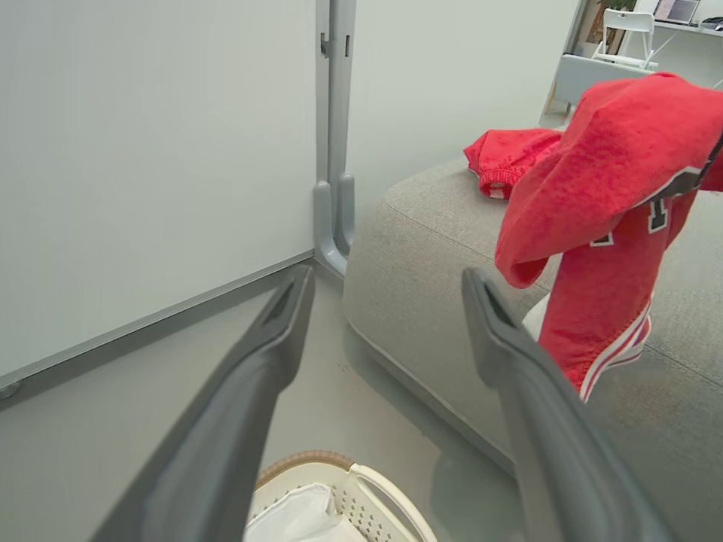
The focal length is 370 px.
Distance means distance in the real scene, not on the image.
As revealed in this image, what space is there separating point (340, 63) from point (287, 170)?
0.717 feet

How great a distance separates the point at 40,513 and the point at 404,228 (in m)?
0.604

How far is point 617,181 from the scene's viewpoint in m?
0.170

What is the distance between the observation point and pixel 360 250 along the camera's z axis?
545 mm

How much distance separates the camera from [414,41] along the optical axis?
29.94 inches

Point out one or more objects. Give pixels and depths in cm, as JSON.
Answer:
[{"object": "wall", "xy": [83, 150], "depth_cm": 47.9}]

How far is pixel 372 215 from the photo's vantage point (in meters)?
0.528

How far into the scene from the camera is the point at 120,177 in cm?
52.2

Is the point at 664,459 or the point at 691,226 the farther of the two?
the point at 691,226

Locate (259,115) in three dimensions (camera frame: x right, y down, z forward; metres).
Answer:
(-0.169, -0.262, 0.618)

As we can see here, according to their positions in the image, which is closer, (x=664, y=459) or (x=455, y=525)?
(x=664, y=459)

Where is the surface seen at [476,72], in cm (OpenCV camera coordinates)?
(30.5, -52.6, 94.4)

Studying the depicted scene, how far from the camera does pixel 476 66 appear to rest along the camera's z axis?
0.932 meters

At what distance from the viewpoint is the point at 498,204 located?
0.468 metres

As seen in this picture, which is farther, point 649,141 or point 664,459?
point 664,459

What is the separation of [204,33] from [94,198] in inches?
10.90

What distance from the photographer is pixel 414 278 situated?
0.467 meters

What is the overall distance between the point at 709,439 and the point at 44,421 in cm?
84.1
